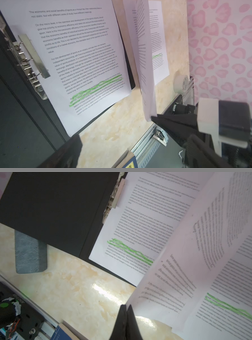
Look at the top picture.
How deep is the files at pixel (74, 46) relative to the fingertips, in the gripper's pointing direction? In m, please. Around 0.183 metres
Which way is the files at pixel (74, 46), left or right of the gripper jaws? Left
